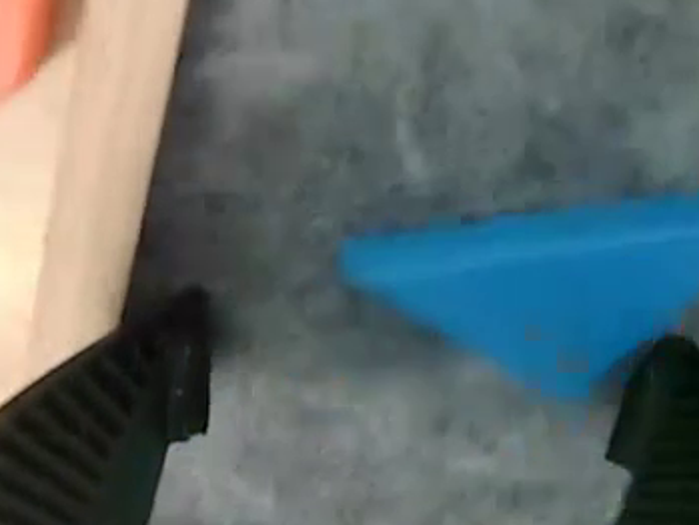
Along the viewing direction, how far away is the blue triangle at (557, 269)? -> approximately 108 millimeters
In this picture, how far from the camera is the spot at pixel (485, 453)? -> approximately 129 millimeters
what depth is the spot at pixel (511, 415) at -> approximately 126 millimeters
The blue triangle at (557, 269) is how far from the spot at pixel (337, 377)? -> approximately 33 millimeters
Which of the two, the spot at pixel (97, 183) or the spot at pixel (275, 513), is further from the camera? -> the spot at pixel (275, 513)
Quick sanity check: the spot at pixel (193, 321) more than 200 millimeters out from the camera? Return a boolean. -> false
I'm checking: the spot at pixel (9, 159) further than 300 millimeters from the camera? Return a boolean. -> false
